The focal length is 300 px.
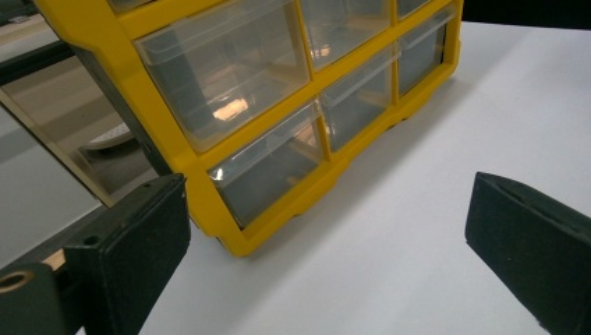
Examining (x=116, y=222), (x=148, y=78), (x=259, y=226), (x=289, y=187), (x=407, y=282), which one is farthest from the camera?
(x=289, y=187)

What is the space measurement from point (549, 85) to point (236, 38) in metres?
0.395

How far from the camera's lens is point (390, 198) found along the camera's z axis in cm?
30.2

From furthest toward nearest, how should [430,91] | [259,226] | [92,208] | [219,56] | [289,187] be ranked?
[92,208], [430,91], [289,187], [259,226], [219,56]

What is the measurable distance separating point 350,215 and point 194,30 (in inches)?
8.24

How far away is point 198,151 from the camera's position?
212 mm

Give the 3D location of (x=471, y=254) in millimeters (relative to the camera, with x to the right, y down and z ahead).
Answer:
(143, 71, 244)

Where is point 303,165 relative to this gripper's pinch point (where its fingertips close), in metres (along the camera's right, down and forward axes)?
(-0.002, -0.010, 0.191)

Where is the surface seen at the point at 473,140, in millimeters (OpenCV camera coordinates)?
(197, -30, 335)

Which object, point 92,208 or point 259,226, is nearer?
point 259,226

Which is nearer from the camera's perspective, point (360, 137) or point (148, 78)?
point (148, 78)

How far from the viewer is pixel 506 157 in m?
0.309

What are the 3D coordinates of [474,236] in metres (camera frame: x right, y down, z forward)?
(0.048, 0.019, 0.081)

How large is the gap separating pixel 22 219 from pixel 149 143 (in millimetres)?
1370

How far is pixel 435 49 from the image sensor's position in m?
0.396

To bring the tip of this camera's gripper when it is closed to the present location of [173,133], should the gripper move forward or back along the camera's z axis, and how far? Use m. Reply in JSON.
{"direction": "forward", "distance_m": 0.077}

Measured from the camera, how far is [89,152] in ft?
5.888

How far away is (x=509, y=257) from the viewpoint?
2.81 inches

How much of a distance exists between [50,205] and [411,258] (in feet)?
4.767

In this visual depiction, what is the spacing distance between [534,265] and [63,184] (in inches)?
59.17

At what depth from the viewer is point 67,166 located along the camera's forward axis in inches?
46.50

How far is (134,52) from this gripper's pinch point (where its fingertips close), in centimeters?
12.7

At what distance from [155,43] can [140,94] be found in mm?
29

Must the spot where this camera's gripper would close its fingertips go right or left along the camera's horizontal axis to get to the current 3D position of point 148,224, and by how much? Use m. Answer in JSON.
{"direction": "left", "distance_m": 0.045}

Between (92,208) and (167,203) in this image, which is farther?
(92,208)

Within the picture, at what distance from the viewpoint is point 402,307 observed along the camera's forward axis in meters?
0.227

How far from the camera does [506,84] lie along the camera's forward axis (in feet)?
1.295
